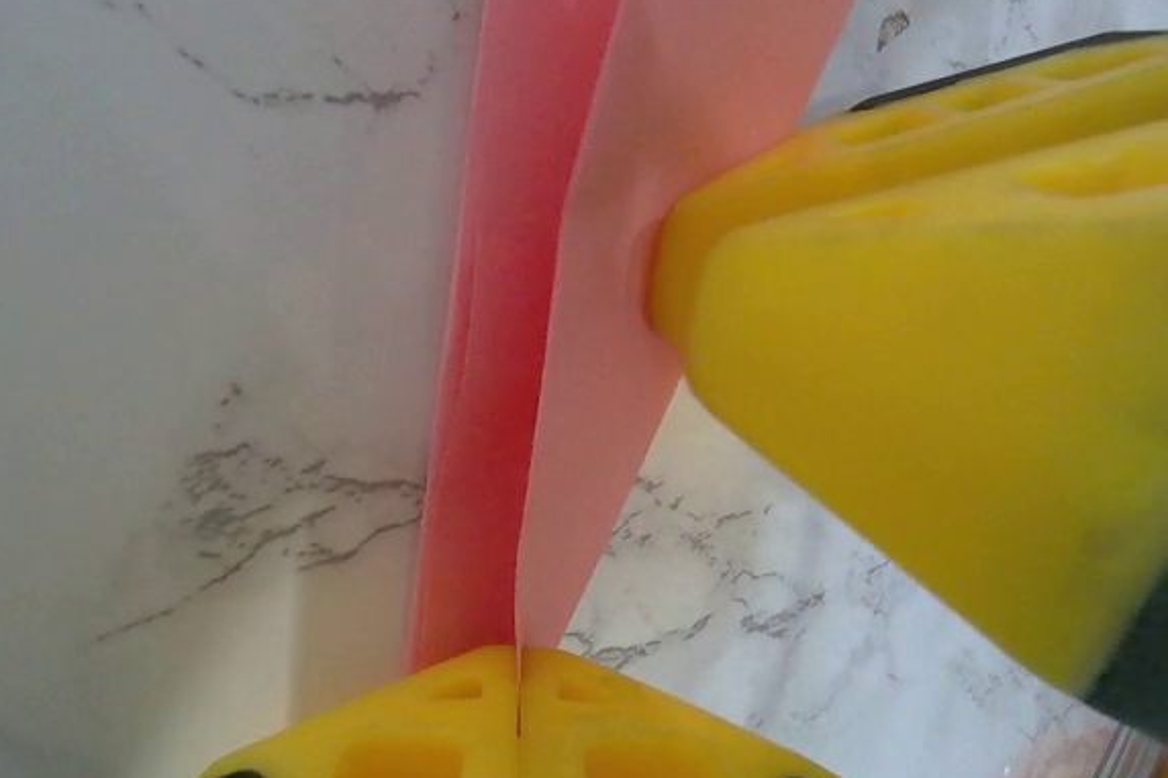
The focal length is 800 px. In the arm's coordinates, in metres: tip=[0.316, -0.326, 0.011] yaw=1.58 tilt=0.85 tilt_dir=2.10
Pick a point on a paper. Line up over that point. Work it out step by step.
Paper: at (634, 76)
Going straight down, the gripper lands at: (509, 685)
Gap right in the image ≈ 0.015 m
Gap up in the image ≈ 0.073 m
Image right, in the arm's axes = (cos(yaw), sin(yaw)) = (cos(1.58), sin(1.58)) = (-0.009, 1.000)
Image up, in the arm's axes = (-sin(yaw), cos(yaw)) = (-1.000, -0.009)
Move = gap right × image right + gap up × image up = 0.015 × (-0.009, 1.000) + 0.073 × (-1.000, -0.009) = (-0.073, 0.014) m
Target = tip + move = (0.316, -0.326) + (-0.073, 0.014) = (0.243, -0.312) m
Distance to move = √((-0.073)² + 0.014²) = 0.074 m
Lined up before moving (within 0.02 m)? 0.074 ≥ 0.02, so no
